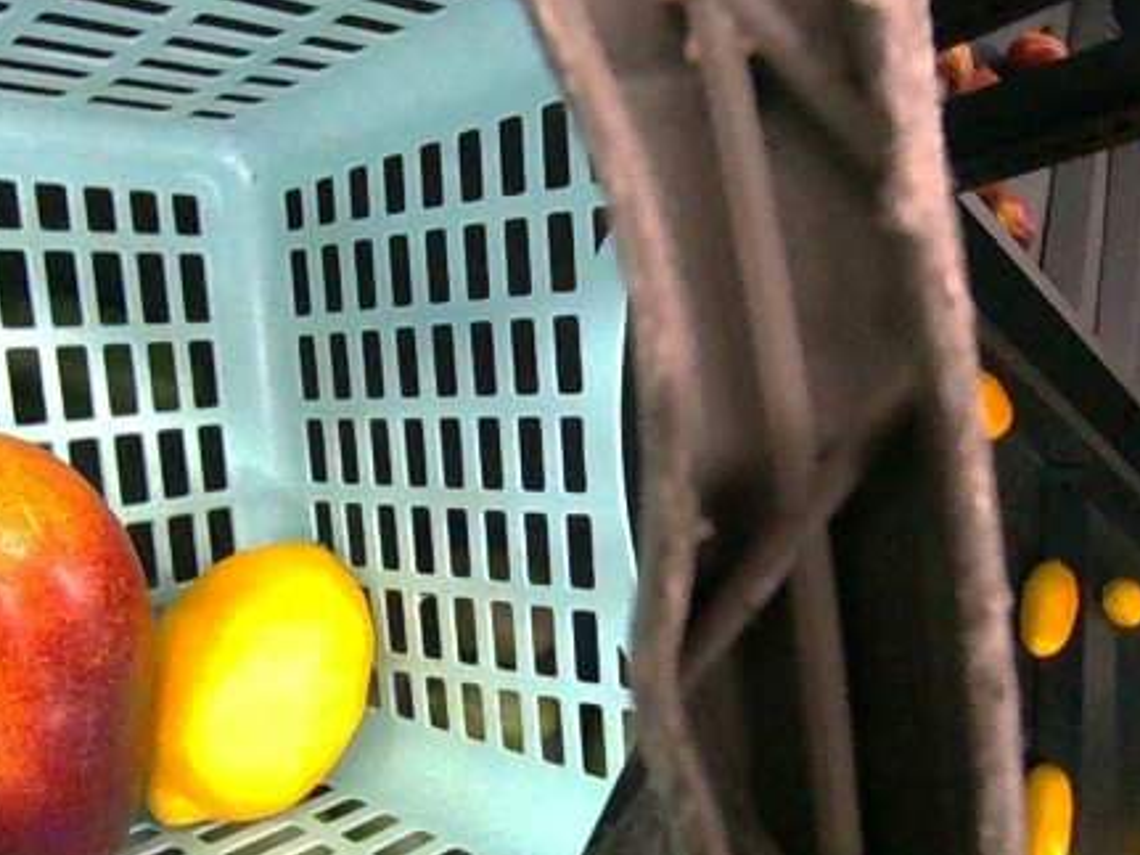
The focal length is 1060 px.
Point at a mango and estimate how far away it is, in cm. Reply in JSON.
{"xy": [9, 729], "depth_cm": 23.1}
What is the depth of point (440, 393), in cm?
30.1
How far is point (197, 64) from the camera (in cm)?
26.7
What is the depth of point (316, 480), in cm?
34.3
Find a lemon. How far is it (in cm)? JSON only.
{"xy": [265, 644], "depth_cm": 29.6}
